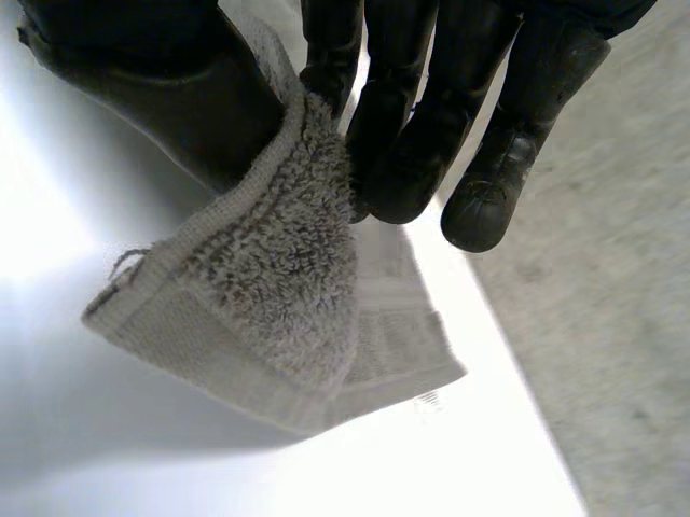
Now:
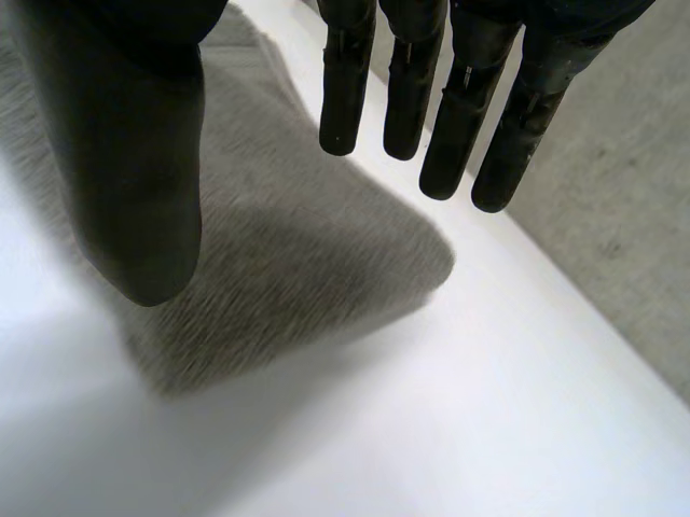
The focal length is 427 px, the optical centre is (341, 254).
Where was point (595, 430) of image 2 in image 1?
[427, 450]
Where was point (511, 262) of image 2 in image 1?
[417, 257]
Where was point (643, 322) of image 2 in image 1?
[540, 353]
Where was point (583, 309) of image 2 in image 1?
[484, 325]
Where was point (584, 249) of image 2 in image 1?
[506, 264]
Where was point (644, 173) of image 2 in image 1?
[583, 200]
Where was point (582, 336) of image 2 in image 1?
[466, 351]
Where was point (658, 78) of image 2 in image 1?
[625, 102]
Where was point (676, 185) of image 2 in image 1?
[610, 221]
